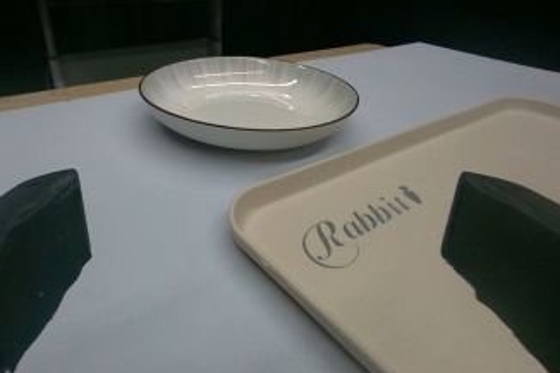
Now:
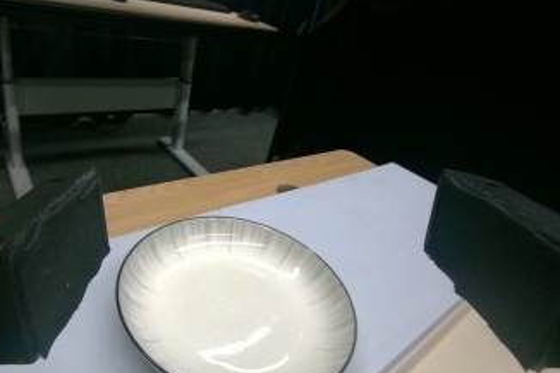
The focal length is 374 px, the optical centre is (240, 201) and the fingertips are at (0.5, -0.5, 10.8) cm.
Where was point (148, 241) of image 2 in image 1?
[167, 69]
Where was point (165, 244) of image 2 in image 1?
[185, 78]
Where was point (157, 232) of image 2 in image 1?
[175, 64]
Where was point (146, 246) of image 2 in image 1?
[166, 73]
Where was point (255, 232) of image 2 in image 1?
[266, 68]
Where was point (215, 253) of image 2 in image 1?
[232, 90]
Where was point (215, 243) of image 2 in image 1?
[231, 82]
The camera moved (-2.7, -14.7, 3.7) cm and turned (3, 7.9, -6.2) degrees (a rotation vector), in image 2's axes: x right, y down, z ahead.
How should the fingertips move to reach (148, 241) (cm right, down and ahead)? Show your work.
Same point in image 1: (167, 69)
Lens distortion: small
With the camera's turn undone = (167, 69) rotated by (-3, -7.9, 6.2) degrees = (128, 77)
Disparity in y = 77 - 241 = -164 px
Pixels from centre = 77 - 201 = -124 px
Depth = (focal length * move down - pixels from centre * move ahead) / disparity = (374 * (-14.7) - (-124) * 3.7) / (-164) = (-5497.8 - (-458.8)) / (-164) = -5039 / (-164) = 30.7 cm
Right of the camera = (x - centre x) * depth / focal length = (148 - 240) * 30.7 / 374 = -7.6 cm
Down from the camera = (y - centre y) * depth / focal length = (241 - 201) * 30.7 / 374 = 3.3 cm
Offset = (right, down, depth) - fingertips = (-7.6, 3.3, 30.7) - (0.5, -0.5, 10.8) = (-8.1, 3.8, 19.9) cm
Is that point where the fingertips would close? no
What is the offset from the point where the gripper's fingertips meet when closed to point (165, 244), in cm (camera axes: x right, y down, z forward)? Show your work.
Same point in image 1: (185, 78)
Lens distortion: small
With the camera's turn undone = (185, 78) rotated by (-3, -7.9, 6.2) degrees = (145, 88)
Disparity in y = 88 - 244 = -156 px
Pixels from centre = 88 - 201 = -113 px
Depth = (focal length * move down - pixels from centre * move ahead) / disparity = (374 * (-14.7) - (-113) * 3.7) / (-156) = (-5497.8 - (-418.1)) / (-156) = -5079.7 / (-156) = 32.6 cm
Right of the camera = (x - centre x) * depth / focal length = (165 - 240) * 32.6 / 374 = -6.5 cm
Down from the camera = (y - centre y) * depth / focal length = (244 - 201) * 32.6 / 374 = 3.7 cm
Offset = (right, down, depth) - fingertips = (-6.5, 3.7, 32.6) - (0.5, -0.5, 10.8) = (-7.0, 4.2, 21.8) cm
Is that point where the fingertips would close? no
